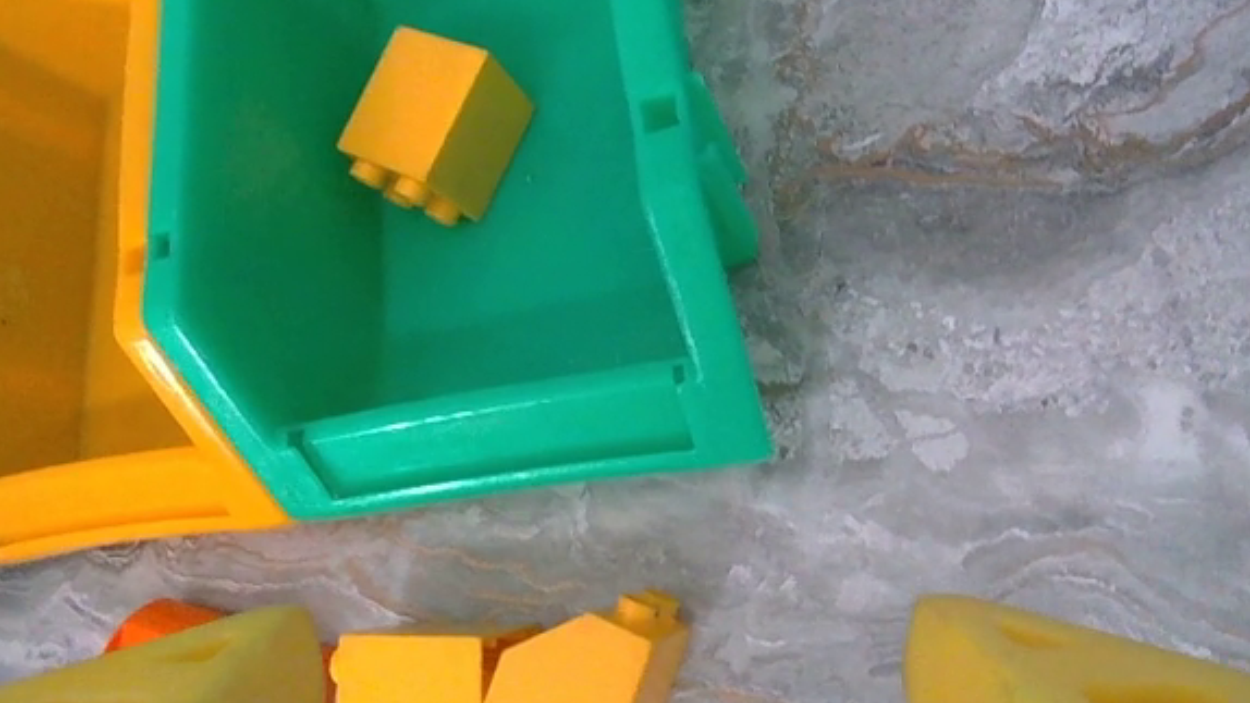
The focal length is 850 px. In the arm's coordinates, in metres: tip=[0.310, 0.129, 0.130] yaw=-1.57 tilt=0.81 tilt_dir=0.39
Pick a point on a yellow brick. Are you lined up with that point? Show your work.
Yellow brick: pixel (434, 120)
Where the gripper would land, going straight down: (798, 602)
Gap right in the picture ≈ -0.077 m
Gap up in the picture ≈ 0.121 m
Picture right, in the arm's axes = (cos(yaw), sin(yaw)) = (cos(-1.57), sin(-1.57)) = (0.001, -1.000)
Picture up, in the arm's axes = (-sin(yaw), cos(yaw)) = (1.000, 0.001)
Move = gap right * picture right + gap up * picture up = -0.077 * (0.001, -1.000) + 0.121 * (1.000, 0.001) = (0.121, 0.077) m
Goal = tip + move = (0.310, 0.129) + (0.121, 0.077) = (0.431, 0.206) m
Distance to move = sqrt(0.121^2 + 0.077^2) = 0.143 m
Lined up (within 0.02 m)? 0.143 >= 0.02, so no
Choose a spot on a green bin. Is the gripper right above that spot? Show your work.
Green bin: pixel (493, 429)
Where the gripper would land, going straight down: (798, 602)
Gap right in the picture ≈ -0.056 m
Gap up in the picture ≈ 0.038 m
Picture right, in the arm's axes = (cos(yaw), sin(yaw)) = (cos(-1.57), sin(-1.57)) = (0.001, -1.000)
Picture up, in the arm's axes = (-sin(yaw), cos(yaw)) = (1.000, 0.001)
Move = gap right * picture right + gap up * picture up = -0.056 * (0.001, -1.000) + 0.038 * (1.000, 0.001) = (0.038, 0.056) m
Goal = tip + move = (0.310, 0.129) + (0.038, 0.056) = (0.348, 0.185) m
Distance to move = sqrt(0.038^2 + 0.056^2) = 0.068 m
Lined up (within 0.02 m)? 0.068 >= 0.02, so no
